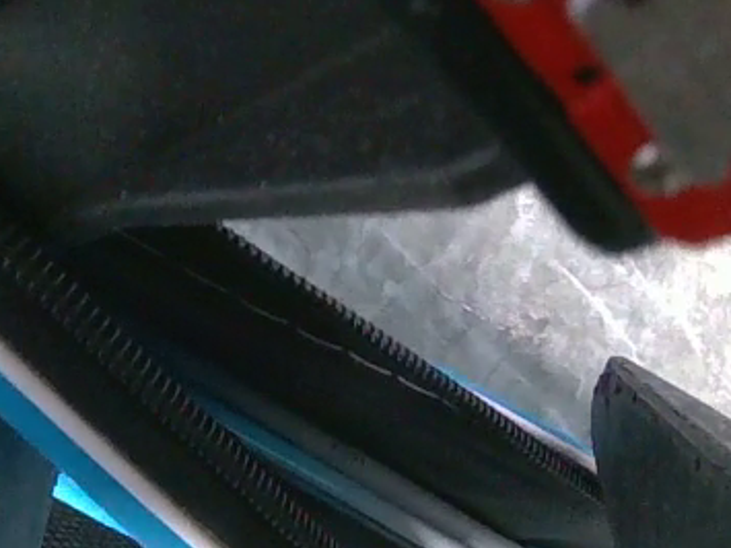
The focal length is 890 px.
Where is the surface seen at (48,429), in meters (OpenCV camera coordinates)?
(-0.034, 0.016, 0.094)

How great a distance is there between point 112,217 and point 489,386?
181 millimetres

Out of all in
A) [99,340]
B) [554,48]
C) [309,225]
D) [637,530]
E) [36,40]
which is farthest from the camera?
[309,225]

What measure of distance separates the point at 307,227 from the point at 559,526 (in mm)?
115

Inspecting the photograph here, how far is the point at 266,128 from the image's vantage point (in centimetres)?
6.4

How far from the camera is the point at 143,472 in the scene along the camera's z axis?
98mm

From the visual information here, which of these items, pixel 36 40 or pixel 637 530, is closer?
pixel 36 40

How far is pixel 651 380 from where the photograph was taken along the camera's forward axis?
0.126 meters

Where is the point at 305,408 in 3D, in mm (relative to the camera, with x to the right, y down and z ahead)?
(-9, 20, 132)

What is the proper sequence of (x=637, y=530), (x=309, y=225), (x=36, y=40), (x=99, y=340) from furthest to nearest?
1. (x=309, y=225)
2. (x=637, y=530)
3. (x=99, y=340)
4. (x=36, y=40)

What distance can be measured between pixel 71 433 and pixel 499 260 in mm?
165

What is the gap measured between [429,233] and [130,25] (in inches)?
7.06

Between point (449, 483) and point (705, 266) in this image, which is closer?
point (449, 483)

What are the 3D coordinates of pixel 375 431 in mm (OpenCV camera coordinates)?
(2, 24, 135)

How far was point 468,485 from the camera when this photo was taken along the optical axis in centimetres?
14.1

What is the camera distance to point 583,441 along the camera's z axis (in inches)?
10.00

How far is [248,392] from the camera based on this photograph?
12.8cm

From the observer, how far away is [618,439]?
13.2cm

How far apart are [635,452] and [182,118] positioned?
0.277 feet

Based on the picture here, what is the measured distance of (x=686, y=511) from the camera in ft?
0.346

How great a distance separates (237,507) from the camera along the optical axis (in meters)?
0.104

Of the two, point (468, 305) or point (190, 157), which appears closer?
point (190, 157)

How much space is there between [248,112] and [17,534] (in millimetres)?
89
